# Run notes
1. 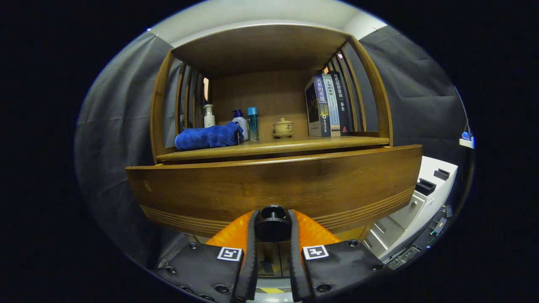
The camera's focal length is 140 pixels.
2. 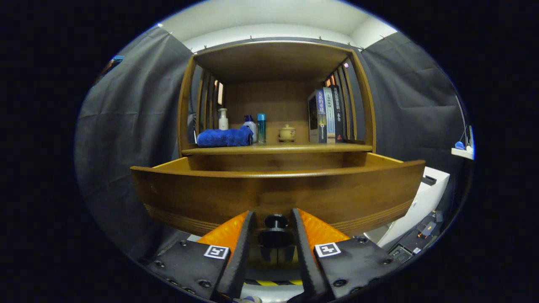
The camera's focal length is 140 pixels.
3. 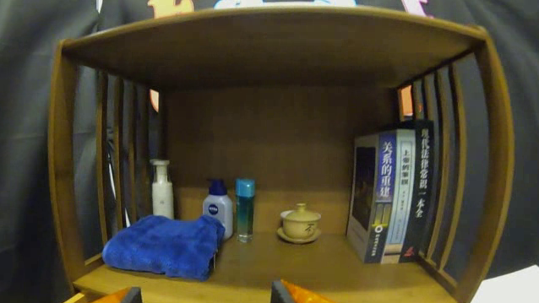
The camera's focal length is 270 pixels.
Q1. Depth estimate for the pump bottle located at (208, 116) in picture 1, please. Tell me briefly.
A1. Roughly 51.4 centimetres from the viewpoint.

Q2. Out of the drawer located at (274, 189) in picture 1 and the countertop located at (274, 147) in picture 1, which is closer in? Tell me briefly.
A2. Should be the drawer.

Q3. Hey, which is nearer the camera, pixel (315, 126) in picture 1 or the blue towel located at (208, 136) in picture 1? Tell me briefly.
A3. It's the blue towel located at (208, 136) in picture 1.

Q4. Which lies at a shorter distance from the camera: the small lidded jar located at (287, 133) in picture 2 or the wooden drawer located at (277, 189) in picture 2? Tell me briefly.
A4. The wooden drawer, it seems.

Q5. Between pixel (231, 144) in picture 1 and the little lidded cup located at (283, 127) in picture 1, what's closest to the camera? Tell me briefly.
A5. That's pixel (231, 144) in picture 1.

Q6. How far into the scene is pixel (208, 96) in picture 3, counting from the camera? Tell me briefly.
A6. It's about 65.1 centimetres away.

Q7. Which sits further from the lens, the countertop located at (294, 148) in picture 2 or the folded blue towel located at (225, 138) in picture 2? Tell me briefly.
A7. Probably the folded blue towel.

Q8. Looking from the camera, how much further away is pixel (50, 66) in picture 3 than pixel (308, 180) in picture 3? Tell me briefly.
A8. 15.5 centimetres, approximately.

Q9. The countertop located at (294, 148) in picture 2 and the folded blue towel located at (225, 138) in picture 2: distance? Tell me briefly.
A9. Straight line: 23.0 centimetres.

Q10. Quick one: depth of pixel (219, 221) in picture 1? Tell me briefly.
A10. The camera is 15.4 centimetres from pixel (219, 221) in picture 1.

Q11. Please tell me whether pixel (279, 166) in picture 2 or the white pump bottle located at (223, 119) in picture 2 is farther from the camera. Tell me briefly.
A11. My answer is the white pump bottle located at (223, 119) in picture 2.

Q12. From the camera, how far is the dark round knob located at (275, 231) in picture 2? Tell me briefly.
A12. Roughly 11.0 centimetres from the viewpoint.

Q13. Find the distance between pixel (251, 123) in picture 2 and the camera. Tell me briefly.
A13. Looks like 62.7 centimetres.

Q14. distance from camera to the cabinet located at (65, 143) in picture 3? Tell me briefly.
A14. 29.6 centimetres, roughly.

